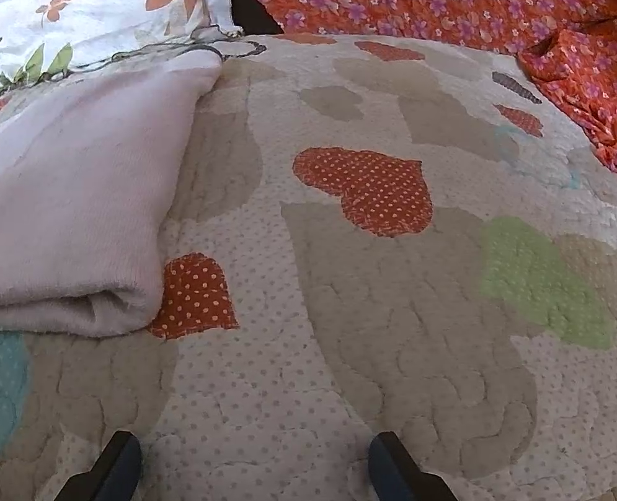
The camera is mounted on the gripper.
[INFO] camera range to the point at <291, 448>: 11 centimeters
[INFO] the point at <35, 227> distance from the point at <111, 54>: 42 centimeters
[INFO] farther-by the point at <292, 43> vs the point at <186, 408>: 32 centimeters
